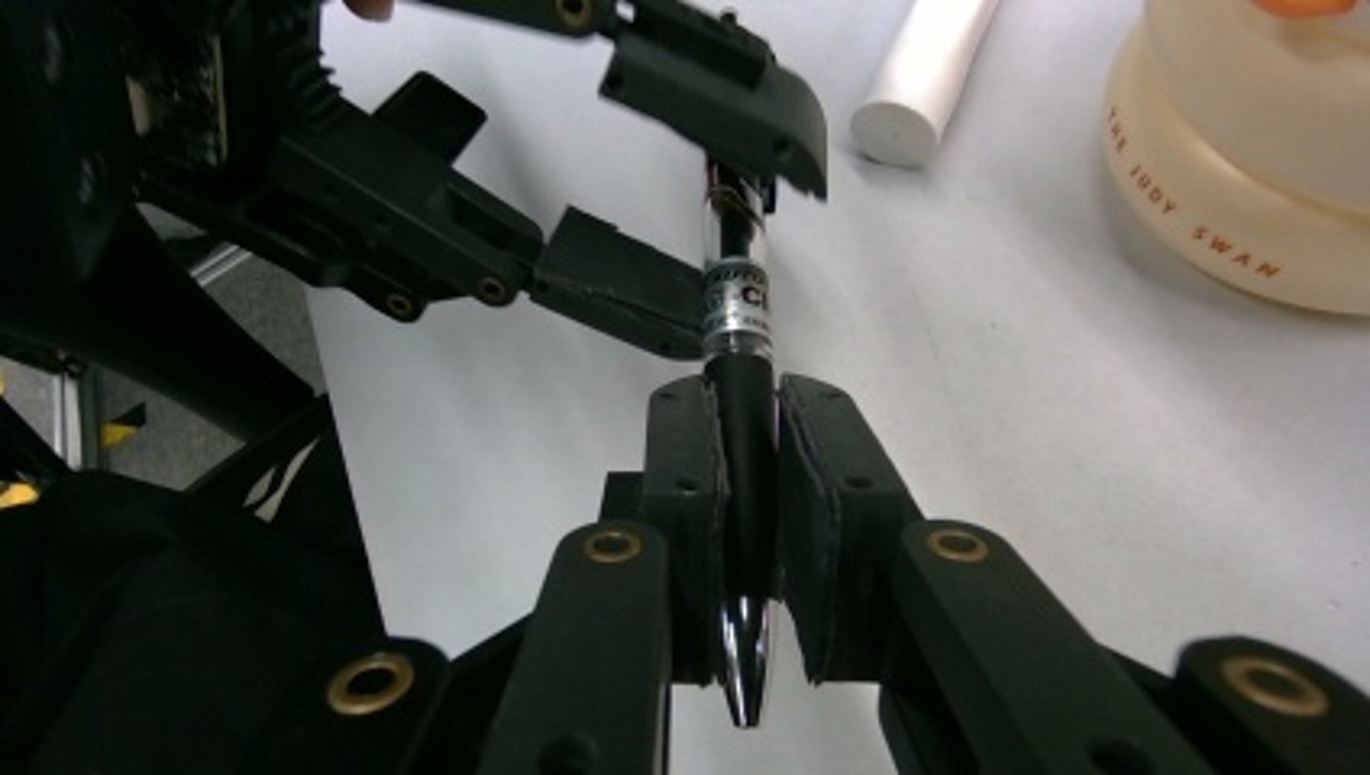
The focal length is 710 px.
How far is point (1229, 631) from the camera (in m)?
0.14
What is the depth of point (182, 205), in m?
0.13
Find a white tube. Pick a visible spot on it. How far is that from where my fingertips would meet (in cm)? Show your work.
Where the fingertips would meet: at (739, 428), depth: about 11.2 cm
White tube: at (899, 117), depth: about 18.6 cm
Forward = object depth - fingertip depth = 18.6 - 11.2 = 7.4 cm
Right of the fingertips: about 4.8 cm
Down from the fingertips: about -7.8 cm
Total distance = sqrt(forward^2 + right^2 + down^2) = sqrt(7.4^2 + 4.8^2 + (-7.8)^2) = 11.8 cm
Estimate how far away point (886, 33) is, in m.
0.22
